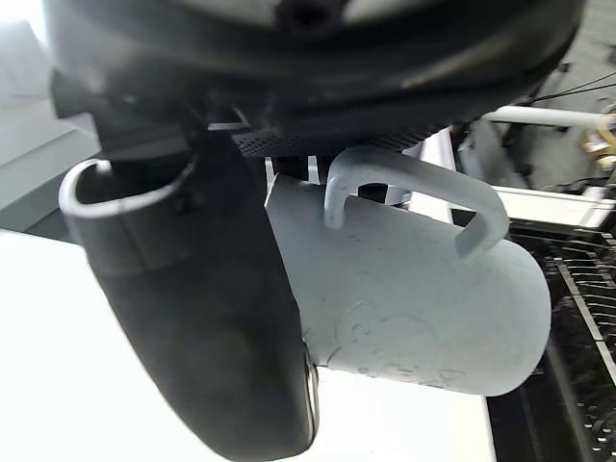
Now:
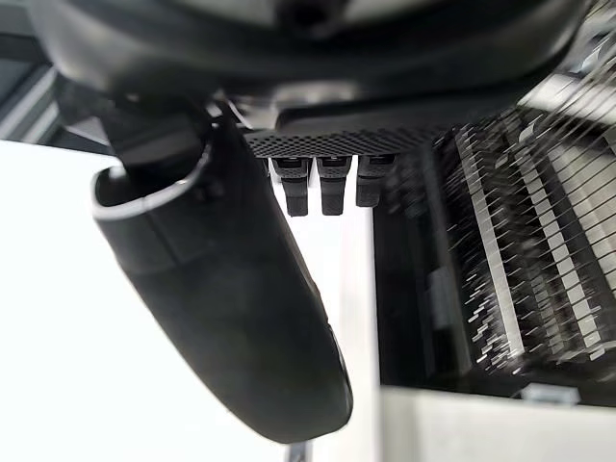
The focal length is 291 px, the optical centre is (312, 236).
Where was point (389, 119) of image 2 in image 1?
on the gripper
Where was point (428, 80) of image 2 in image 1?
on the gripper
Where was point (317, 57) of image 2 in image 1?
on the gripper
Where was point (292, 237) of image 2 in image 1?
moved
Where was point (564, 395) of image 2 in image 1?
out of view
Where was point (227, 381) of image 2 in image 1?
on the gripper
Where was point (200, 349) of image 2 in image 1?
on the gripper
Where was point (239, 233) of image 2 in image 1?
on the gripper
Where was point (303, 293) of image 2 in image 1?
on the gripper
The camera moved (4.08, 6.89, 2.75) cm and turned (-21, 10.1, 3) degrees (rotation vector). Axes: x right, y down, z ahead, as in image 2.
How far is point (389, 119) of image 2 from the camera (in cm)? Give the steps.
Same point in image 1: it moves with the camera, so can't triangulate
Depth ≈ 5.8 cm
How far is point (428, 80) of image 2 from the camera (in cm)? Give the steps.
Same point in image 1: it moves with the camera, so can't triangulate
Depth ≈ 4.8 cm
